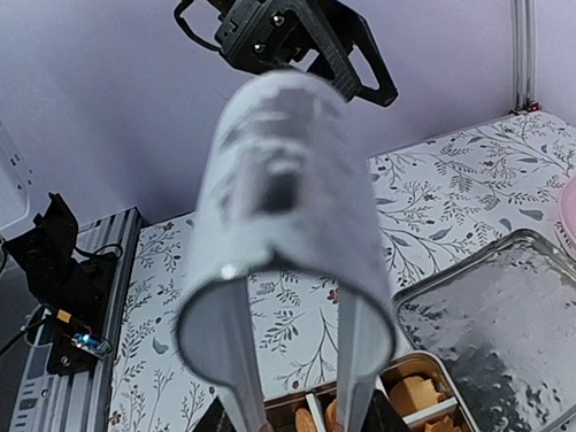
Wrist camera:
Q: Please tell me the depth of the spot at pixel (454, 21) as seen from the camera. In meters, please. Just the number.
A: 0.537
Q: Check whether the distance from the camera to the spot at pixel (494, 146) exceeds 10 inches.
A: Yes.
